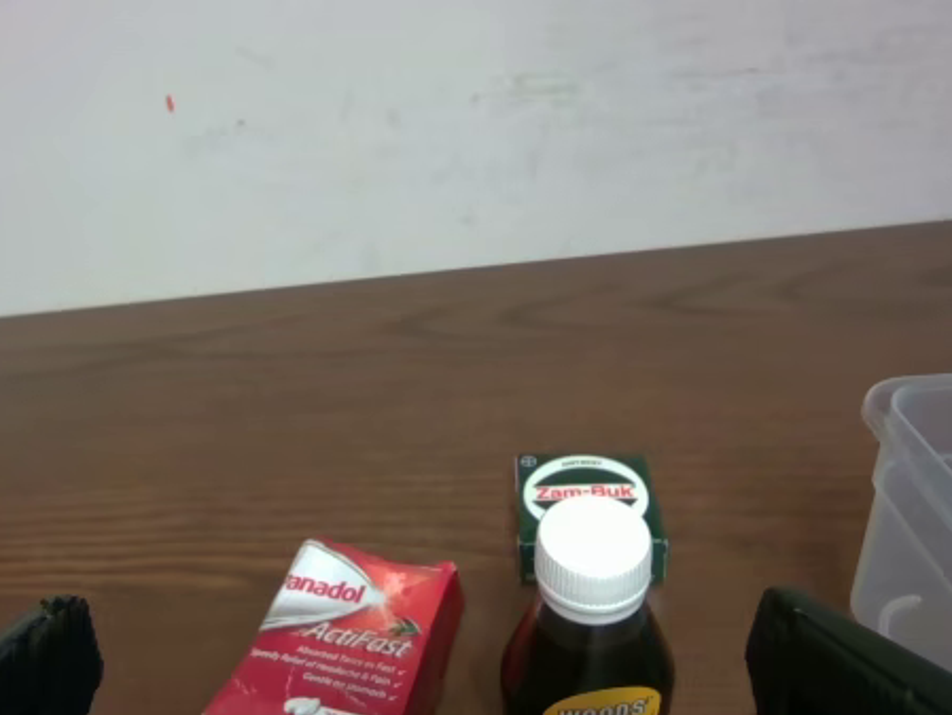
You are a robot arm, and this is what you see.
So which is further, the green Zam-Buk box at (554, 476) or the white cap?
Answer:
green Zam-Buk box
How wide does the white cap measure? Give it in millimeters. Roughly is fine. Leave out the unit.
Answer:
29
